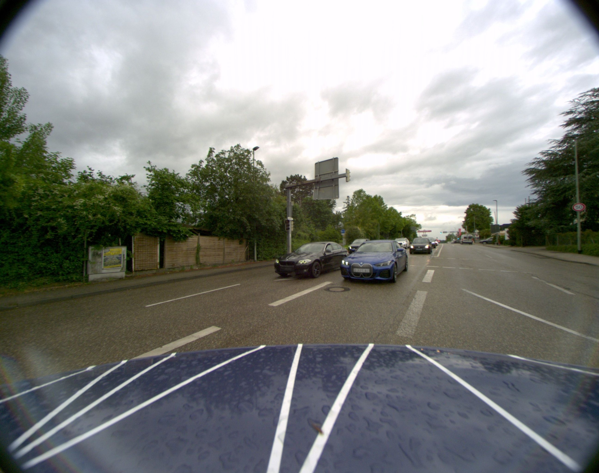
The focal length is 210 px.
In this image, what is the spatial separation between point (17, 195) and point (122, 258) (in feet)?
12.0

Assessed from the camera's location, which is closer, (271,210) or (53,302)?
(53,302)

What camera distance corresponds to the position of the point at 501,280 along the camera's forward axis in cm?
755

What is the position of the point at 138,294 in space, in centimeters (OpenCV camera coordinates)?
(-568, 196, 737)

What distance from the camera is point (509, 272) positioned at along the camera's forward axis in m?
9.16

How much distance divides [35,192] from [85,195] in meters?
1.19

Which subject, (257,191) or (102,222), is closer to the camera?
(102,222)

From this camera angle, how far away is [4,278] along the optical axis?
679 cm

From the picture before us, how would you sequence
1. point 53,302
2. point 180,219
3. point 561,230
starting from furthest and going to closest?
point 561,230, point 180,219, point 53,302

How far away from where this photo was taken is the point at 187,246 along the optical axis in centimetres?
1196

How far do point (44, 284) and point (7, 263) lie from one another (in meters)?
1.12

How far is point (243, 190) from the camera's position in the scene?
14624mm

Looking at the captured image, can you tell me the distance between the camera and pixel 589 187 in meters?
17.1

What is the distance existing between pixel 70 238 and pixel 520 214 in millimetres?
44033

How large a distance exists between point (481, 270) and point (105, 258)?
16.4 m

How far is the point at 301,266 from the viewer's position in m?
8.19

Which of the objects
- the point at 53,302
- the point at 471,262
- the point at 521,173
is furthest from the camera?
the point at 521,173

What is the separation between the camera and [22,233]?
674cm

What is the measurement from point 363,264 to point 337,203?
74.9 m

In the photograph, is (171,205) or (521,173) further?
(521,173)

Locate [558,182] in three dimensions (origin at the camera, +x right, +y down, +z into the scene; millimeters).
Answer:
(22169, -4820, 18087)

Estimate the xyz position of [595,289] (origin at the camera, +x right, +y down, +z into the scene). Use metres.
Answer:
(8.78, 1.51, 6.27)

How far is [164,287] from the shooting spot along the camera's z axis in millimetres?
8576
